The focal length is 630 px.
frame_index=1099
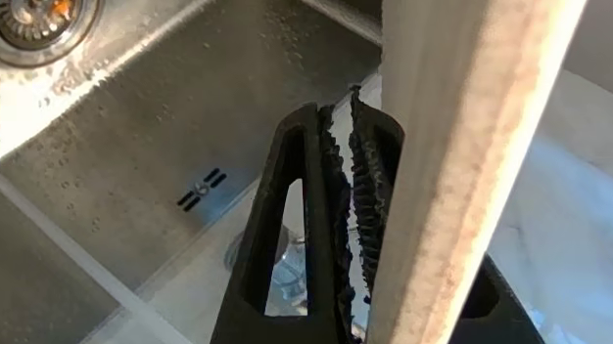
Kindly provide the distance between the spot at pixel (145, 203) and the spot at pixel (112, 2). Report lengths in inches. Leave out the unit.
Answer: 7.7
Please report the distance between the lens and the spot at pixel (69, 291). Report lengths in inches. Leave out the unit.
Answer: 20.4
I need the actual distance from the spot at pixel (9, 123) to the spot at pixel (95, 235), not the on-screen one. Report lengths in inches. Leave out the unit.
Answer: 5.3
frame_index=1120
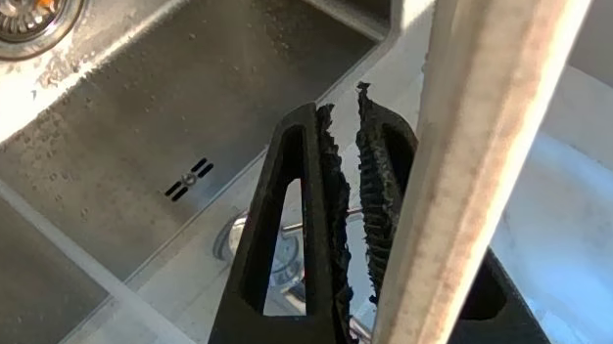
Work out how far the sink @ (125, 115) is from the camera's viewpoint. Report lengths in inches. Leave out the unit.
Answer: 23.6
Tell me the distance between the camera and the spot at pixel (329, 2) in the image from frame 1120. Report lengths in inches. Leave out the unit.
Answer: 25.9
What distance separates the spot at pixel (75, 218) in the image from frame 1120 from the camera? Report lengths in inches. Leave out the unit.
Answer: 21.6
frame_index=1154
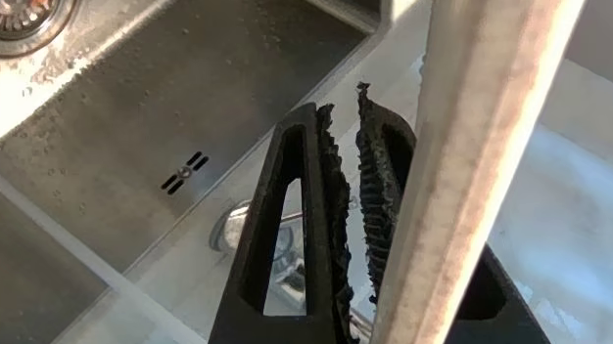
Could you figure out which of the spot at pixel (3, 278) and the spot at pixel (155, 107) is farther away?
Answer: spot at pixel (155, 107)
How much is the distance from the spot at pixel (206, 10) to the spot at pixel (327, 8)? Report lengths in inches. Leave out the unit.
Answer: 5.1
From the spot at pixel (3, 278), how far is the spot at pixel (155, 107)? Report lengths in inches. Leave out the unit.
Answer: 8.1
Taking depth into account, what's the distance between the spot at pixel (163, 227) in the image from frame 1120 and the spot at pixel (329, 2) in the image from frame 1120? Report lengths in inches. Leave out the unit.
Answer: 11.6
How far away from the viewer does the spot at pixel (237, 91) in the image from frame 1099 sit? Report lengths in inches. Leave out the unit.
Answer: 24.3
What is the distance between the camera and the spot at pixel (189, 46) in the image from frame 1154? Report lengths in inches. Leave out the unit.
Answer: 25.4
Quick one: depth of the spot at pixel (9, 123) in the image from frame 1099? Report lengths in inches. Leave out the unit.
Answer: 22.2
